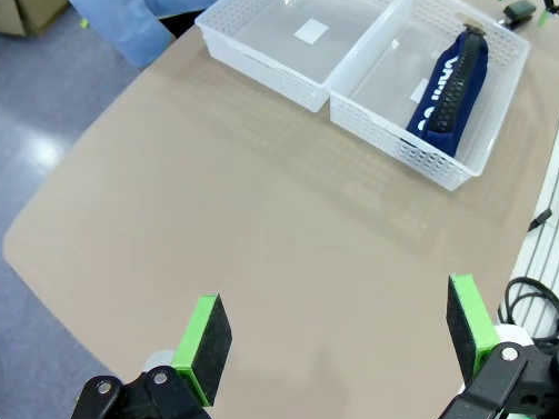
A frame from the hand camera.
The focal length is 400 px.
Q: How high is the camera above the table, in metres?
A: The lens's height over the table is 0.461 meters.
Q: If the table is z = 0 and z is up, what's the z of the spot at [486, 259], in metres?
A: Measured up from the table, the spot at [486, 259] is at 0.000 meters.
